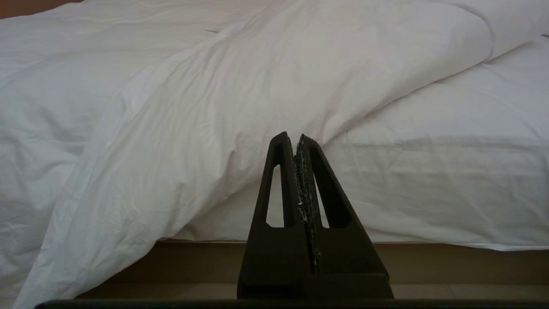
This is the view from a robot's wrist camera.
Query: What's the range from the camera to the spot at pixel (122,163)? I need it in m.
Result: 0.390 meters
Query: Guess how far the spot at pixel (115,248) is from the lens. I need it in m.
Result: 0.387 meters
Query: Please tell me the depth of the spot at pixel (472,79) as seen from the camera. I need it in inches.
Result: 21.2 inches
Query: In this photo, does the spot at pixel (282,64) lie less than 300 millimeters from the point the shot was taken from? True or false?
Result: false
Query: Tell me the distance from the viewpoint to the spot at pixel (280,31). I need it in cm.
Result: 48.5 centimeters
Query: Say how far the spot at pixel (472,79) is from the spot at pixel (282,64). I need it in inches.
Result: 15.3 inches
